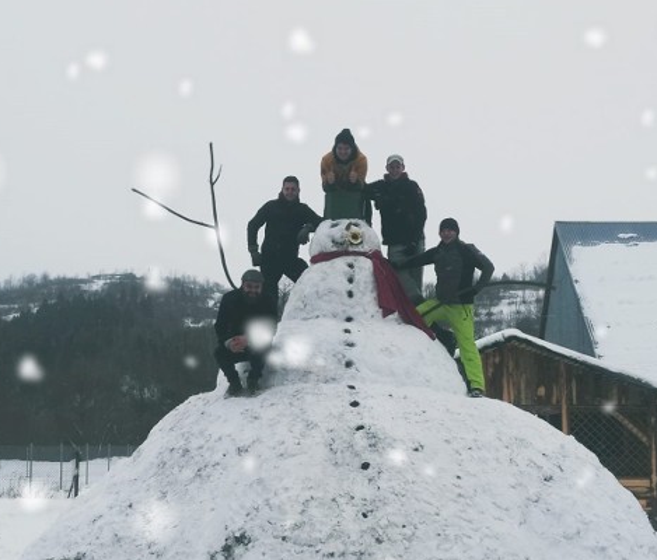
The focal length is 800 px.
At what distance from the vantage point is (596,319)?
16.1 m

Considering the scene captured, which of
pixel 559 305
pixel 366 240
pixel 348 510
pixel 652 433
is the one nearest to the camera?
pixel 348 510

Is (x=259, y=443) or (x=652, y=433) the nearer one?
(x=259, y=443)

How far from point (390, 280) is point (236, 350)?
124 cm

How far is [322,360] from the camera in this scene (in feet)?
16.9

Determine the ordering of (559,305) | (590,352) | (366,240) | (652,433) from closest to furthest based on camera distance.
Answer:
1. (366,240)
2. (652,433)
3. (590,352)
4. (559,305)

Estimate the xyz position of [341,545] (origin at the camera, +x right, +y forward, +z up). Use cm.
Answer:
(6, 407, -136)

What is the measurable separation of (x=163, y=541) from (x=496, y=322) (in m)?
57.8

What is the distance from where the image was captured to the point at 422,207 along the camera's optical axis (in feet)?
20.7

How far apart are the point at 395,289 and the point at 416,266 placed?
0.59m

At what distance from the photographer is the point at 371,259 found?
5.63m

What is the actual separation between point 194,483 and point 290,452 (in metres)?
0.60

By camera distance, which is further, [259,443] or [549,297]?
[549,297]

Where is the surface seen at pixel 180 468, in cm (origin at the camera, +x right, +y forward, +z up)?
(-88, 475, -112)

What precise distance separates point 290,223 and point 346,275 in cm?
84

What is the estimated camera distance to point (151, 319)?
6239 cm

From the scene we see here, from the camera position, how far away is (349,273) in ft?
18.3

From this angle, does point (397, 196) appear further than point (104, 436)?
No

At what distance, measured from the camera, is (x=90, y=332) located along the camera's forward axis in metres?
52.7

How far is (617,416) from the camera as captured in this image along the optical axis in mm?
13140

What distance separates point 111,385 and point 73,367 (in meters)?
4.52

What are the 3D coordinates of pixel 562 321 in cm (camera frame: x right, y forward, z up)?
(550, 1875, -97)

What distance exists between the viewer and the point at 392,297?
5506 millimetres
